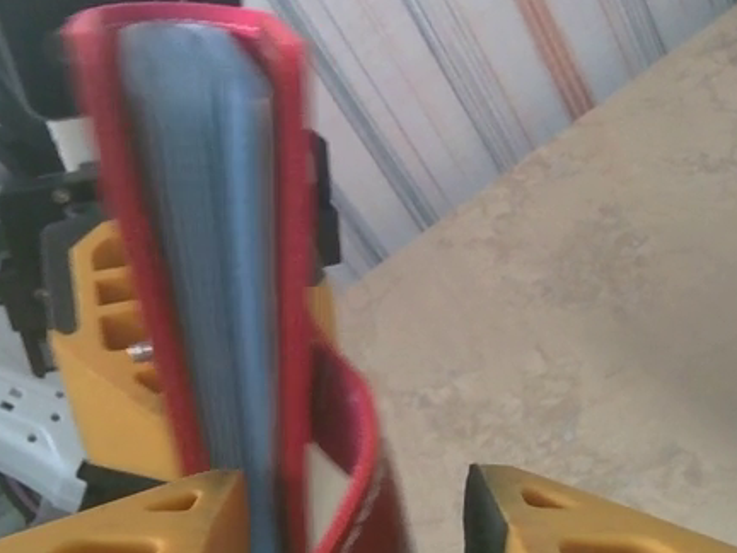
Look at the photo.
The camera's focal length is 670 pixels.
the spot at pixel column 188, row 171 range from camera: 74 millimeters.
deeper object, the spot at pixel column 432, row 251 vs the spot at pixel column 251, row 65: The spot at pixel column 432, row 251.
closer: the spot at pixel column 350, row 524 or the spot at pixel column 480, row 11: The spot at pixel column 350, row 524.
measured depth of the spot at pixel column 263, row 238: 77 millimeters.
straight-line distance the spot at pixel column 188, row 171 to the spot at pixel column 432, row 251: 622 millimeters.
